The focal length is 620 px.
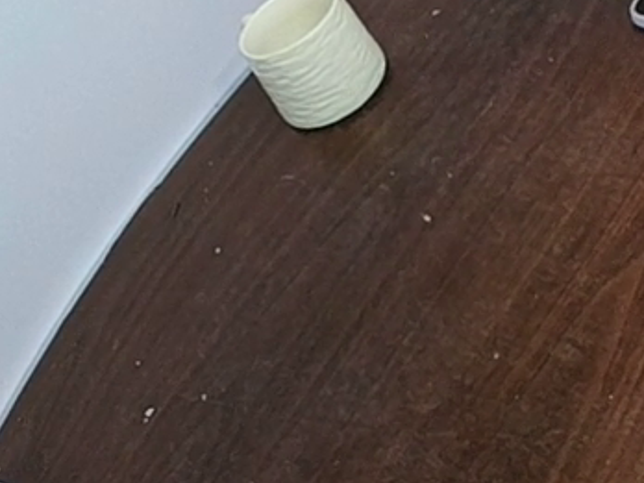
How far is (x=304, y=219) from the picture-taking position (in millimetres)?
471

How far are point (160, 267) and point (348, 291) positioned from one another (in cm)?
19.7

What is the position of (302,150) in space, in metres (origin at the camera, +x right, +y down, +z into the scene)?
(-0.017, -0.075, 0.513)

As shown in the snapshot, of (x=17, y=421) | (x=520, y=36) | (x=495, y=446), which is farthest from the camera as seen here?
(x=17, y=421)

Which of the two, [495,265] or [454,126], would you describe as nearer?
[495,265]

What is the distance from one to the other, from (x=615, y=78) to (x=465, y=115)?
4.47 inches

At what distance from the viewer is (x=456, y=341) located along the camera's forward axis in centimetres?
35.6

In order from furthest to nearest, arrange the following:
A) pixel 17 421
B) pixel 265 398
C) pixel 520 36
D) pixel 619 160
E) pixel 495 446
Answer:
pixel 17 421 > pixel 520 36 > pixel 265 398 > pixel 619 160 > pixel 495 446

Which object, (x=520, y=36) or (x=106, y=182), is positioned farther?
(x=106, y=182)

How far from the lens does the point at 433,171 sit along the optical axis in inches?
17.03

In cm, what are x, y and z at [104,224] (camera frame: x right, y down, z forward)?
(-21.9, -1.9, 60.4)

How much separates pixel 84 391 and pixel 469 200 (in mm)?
356

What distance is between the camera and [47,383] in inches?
21.17

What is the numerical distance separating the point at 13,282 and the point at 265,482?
0.34 meters

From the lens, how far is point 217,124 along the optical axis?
600 mm

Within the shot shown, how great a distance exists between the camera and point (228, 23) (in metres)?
0.62

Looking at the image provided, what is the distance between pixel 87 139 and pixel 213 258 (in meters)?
0.19

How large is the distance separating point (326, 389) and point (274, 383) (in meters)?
0.04

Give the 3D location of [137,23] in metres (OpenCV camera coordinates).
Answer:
(-0.180, -0.205, 0.556)

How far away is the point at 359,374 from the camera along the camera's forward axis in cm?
37.7

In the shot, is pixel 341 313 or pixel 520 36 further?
pixel 520 36

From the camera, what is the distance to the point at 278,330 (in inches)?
16.85

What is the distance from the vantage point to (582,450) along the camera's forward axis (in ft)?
0.94
